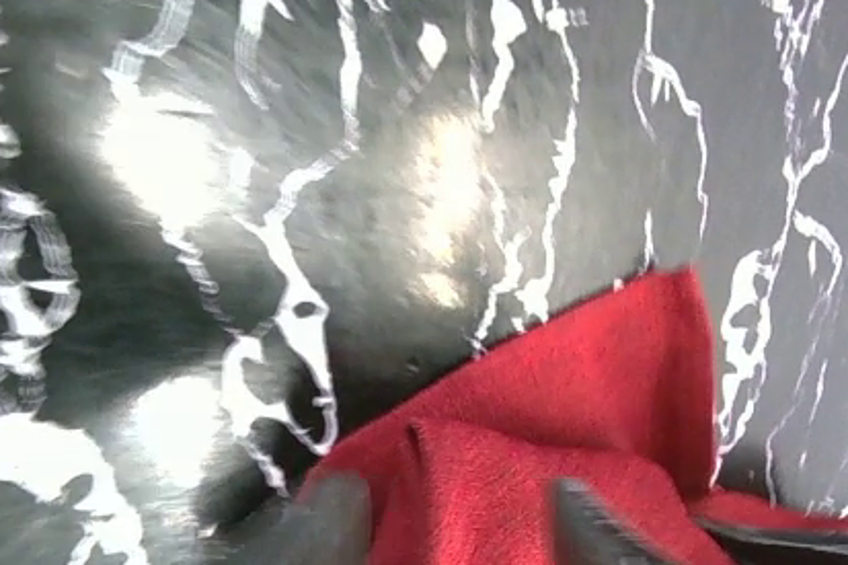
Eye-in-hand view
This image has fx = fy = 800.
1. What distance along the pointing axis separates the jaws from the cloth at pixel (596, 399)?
7.0 cm
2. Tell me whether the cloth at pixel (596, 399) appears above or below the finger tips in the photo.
above
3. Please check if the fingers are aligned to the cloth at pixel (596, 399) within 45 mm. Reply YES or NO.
NO
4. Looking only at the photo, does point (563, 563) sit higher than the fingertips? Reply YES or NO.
NO
